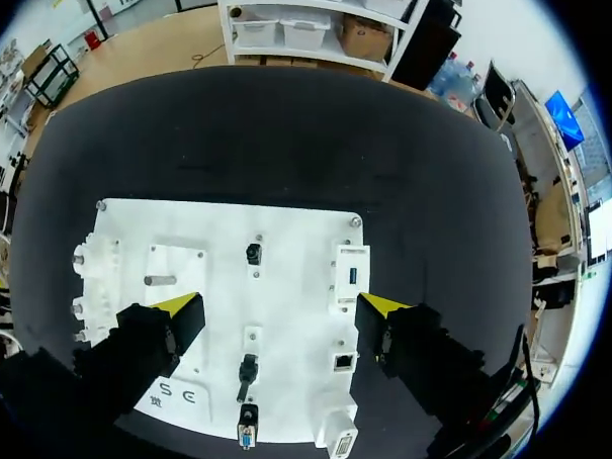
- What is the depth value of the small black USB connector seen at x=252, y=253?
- 156mm
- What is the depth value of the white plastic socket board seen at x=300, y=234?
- 189mm
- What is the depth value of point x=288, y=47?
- 966mm
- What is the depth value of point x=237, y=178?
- 196mm
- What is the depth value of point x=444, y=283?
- 204mm
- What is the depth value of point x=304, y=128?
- 219mm
